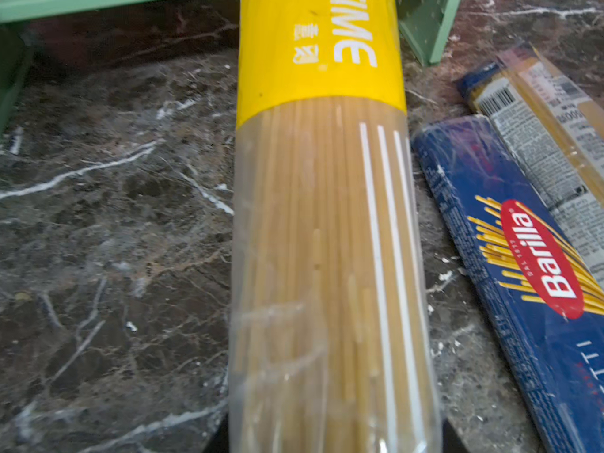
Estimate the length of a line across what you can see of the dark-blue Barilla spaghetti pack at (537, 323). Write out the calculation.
Real size ≈ 7.3 cm
Endpoints: (502, 347), (597, 284)
Size in the image = √((597 - 502)² + (347 - 284)²) = 114 px
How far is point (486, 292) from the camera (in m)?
0.21
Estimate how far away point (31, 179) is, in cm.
29.2
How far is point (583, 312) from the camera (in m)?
0.18
